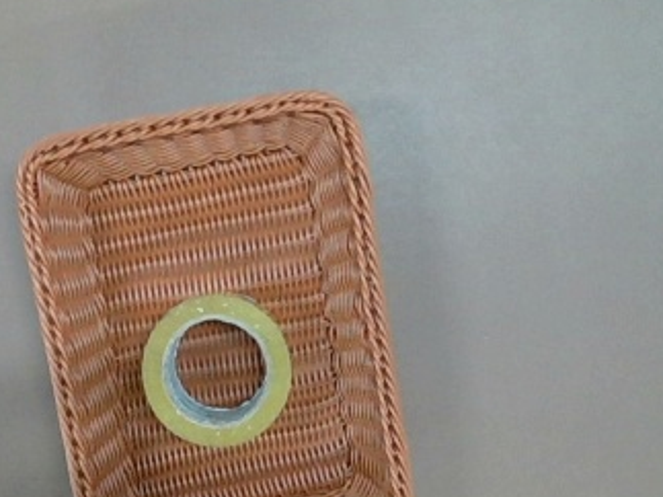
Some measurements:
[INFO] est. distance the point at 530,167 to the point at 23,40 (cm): 39.8
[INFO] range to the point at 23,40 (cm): 60.3
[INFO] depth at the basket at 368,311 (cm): 56.8
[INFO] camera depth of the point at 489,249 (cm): 63.0
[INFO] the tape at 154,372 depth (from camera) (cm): 56.5
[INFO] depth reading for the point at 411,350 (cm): 62.9
